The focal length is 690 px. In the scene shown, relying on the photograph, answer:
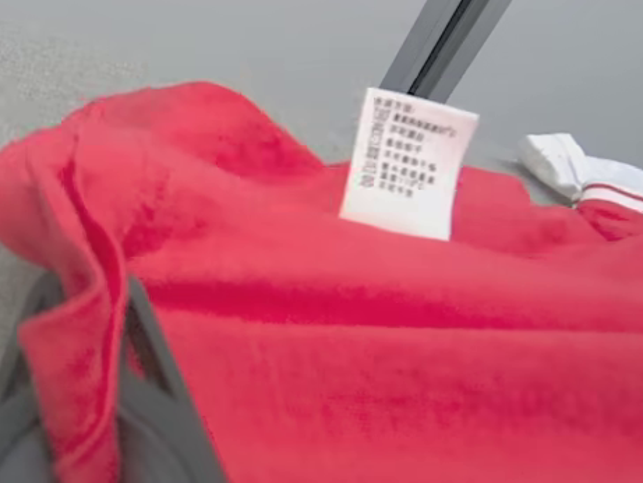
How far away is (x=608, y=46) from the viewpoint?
0.724 metres

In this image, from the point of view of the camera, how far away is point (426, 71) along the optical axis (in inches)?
28.78

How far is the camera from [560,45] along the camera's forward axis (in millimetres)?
718

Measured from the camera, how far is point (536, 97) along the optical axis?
753 millimetres

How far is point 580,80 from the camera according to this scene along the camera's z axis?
0.745m

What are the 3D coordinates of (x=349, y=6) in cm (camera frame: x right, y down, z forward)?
(2.3, -21.2, 65.1)

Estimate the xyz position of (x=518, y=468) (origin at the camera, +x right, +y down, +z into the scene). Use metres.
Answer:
(0.041, 0.049, 0.168)

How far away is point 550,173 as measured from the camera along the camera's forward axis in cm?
39.4

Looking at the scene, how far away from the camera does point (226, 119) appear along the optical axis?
238 mm

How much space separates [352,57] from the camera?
2.250ft

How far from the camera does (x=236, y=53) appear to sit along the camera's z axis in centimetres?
66.4
